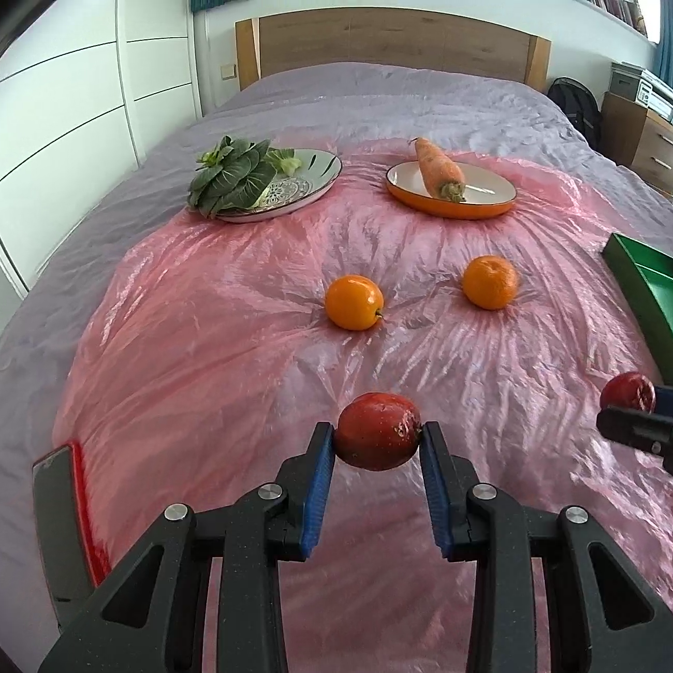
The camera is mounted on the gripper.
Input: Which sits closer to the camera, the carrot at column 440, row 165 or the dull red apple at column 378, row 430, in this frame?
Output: The dull red apple
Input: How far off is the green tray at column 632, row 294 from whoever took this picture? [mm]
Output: 244 millimetres
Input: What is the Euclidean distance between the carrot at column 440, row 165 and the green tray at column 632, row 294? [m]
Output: 0.258 metres
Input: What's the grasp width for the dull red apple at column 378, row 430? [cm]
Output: 3.0 centimetres
